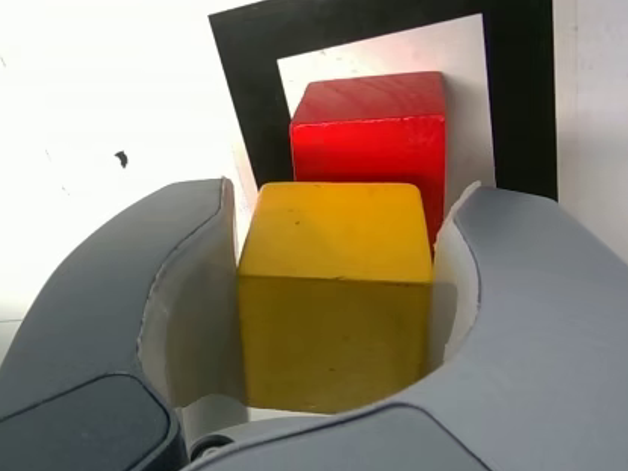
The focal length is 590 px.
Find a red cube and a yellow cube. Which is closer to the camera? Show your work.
Red cube: at (369, 143), depth: about 15.6 cm
Yellow cube: at (333, 286), depth: about 11.7 cm
Compare the depths: 11.7 < 15.6
Closer to the camera: yellow cube
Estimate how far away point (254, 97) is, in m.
0.197
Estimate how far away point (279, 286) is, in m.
0.120
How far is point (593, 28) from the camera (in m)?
0.164
